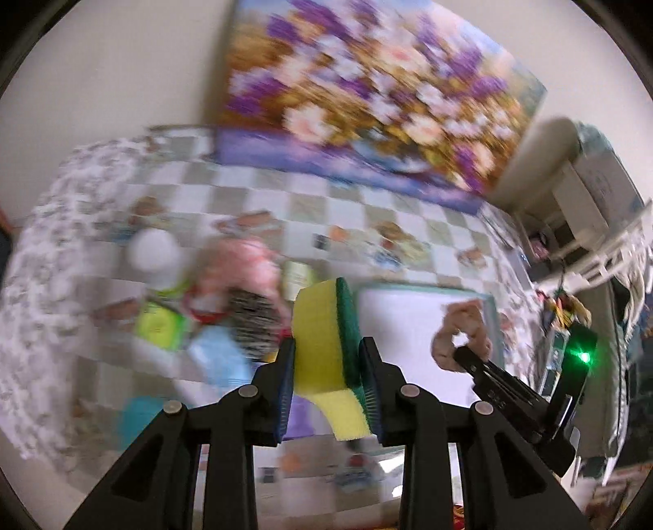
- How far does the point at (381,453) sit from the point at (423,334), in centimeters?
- Roughly 19cm
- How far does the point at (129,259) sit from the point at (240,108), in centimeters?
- Roughly 30cm
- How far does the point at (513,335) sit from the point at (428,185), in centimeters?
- Roughly 38cm
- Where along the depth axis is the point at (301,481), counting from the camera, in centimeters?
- Roughly 24cm
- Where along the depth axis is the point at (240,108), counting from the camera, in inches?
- Roughly 13in
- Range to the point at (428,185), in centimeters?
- Roughly 47cm
